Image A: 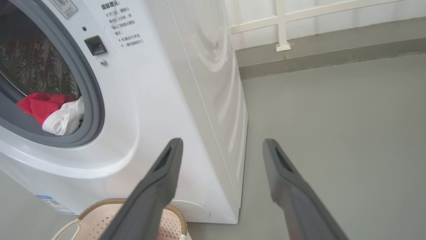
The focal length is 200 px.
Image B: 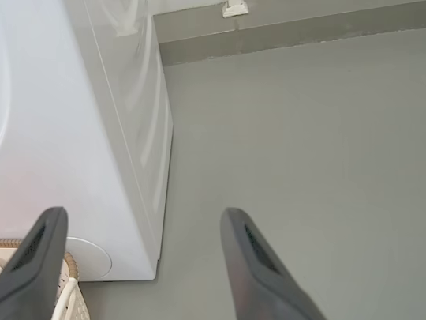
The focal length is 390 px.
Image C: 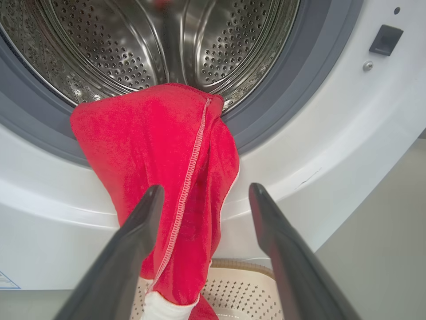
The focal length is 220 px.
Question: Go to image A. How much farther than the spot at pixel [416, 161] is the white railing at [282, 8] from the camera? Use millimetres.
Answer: 519

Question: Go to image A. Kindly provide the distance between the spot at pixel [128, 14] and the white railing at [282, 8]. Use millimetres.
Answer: 1013

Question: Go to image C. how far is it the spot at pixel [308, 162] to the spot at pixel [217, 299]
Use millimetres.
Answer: 309

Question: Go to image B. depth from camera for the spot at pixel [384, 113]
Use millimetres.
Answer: 904

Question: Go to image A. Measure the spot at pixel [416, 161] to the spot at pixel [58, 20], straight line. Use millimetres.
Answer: 800

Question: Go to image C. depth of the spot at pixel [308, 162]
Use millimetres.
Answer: 249

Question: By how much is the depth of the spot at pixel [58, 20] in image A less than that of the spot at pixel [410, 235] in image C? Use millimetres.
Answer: 494

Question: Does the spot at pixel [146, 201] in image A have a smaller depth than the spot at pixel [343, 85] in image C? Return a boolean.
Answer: True

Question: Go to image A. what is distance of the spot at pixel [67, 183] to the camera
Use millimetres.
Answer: 487

